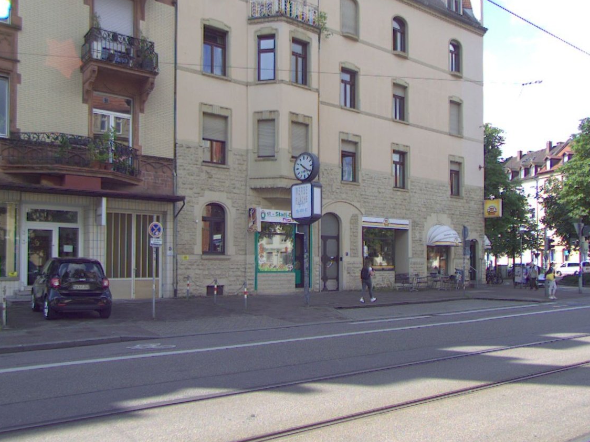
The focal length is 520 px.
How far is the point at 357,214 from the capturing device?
25989 millimetres

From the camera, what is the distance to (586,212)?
44.2m

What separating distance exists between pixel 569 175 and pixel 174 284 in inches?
1439

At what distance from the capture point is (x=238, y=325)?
13.0m

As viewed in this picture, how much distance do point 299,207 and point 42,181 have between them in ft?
27.6

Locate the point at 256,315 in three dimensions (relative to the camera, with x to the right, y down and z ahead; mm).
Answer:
(-1107, 2585, 14500)

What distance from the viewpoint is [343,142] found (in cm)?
2588

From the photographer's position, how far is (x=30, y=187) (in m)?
16.0

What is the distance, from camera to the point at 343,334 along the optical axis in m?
10.9

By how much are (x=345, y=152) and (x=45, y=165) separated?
49.0 feet

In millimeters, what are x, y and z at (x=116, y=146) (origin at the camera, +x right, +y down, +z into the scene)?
(-6176, -2507, 17478)

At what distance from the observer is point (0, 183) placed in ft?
49.4

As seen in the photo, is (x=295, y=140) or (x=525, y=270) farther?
(x=525, y=270)

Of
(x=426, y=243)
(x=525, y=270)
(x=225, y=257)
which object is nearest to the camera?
(x=225, y=257)

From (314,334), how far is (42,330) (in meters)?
5.78

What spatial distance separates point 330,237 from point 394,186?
202 inches

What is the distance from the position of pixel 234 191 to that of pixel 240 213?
895 mm

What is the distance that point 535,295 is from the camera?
970 inches

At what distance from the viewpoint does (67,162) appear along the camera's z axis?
16.0 m

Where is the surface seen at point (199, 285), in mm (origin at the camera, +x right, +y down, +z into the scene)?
(-3750, 2421, 19829)

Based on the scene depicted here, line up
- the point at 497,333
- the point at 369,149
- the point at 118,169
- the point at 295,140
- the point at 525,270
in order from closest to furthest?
the point at 497,333 → the point at 118,169 → the point at 295,140 → the point at 369,149 → the point at 525,270

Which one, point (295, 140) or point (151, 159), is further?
point (295, 140)
